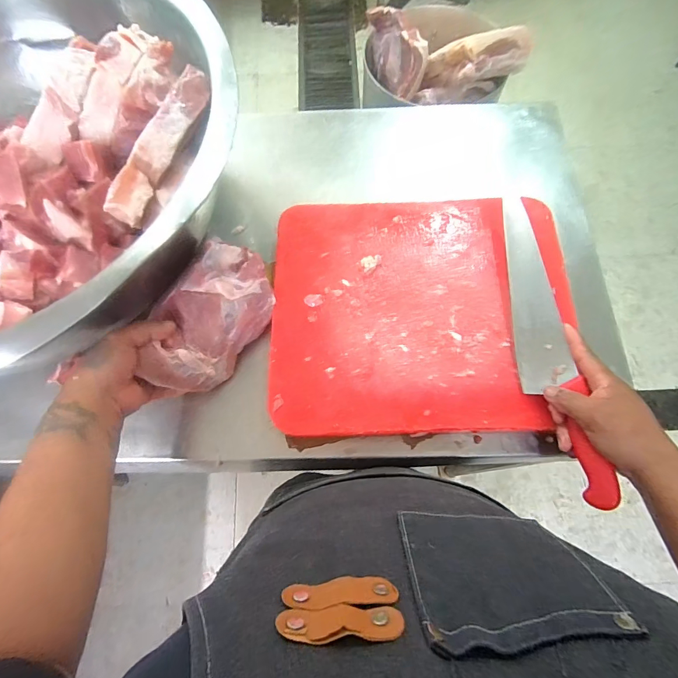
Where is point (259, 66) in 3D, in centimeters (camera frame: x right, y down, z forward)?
(-43.8, -148.1, 220.1)

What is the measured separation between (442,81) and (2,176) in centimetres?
138.7

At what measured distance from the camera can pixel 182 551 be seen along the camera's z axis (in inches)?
50.61

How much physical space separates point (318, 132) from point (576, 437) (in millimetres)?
613

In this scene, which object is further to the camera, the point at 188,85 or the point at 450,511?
the point at 188,85

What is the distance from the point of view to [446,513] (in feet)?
0.997

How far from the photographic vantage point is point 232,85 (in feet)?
1.574

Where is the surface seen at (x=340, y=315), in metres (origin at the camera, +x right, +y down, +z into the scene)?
(0.002, -0.029, 0.508)

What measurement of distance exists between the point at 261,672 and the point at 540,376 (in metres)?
0.410

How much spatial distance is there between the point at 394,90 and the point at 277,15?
4.623 feet

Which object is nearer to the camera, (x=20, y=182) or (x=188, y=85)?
(x=20, y=182)

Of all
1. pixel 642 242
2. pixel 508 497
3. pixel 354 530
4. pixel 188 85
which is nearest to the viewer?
pixel 354 530

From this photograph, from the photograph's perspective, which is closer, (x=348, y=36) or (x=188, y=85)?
(x=188, y=85)

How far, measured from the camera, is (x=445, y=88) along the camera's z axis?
1.391 meters

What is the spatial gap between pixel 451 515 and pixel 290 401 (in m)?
0.229

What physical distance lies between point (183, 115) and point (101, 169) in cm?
11.9

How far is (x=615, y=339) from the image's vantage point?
50.6cm

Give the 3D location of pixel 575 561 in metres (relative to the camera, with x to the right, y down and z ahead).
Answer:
(0.147, 0.139, 0.226)

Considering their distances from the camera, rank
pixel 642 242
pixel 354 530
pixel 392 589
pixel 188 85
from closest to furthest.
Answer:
pixel 392 589
pixel 354 530
pixel 188 85
pixel 642 242

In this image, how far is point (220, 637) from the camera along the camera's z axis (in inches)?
7.17

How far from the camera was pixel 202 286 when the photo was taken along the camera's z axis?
456mm

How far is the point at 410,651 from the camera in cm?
17.3

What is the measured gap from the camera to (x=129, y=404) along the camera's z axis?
420 millimetres
